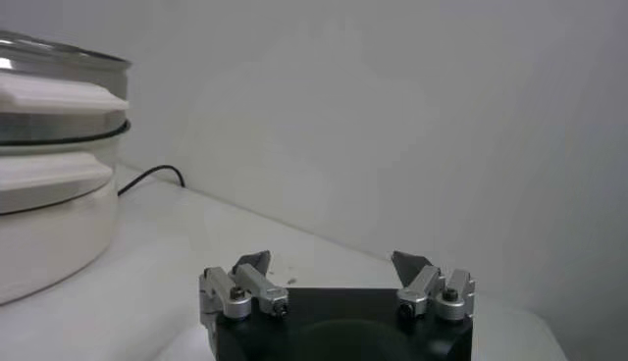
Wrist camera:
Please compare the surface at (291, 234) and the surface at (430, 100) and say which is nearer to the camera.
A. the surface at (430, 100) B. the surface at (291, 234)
A
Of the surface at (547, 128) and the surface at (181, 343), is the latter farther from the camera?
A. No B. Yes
A
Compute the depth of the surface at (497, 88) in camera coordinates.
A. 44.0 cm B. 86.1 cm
A
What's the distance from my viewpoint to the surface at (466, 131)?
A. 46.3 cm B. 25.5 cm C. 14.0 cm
A
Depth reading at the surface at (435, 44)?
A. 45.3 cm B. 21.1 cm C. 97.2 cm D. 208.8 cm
A
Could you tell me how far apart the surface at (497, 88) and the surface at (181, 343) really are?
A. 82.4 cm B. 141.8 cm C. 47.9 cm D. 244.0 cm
C
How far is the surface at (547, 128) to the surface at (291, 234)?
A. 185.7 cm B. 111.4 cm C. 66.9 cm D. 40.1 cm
D
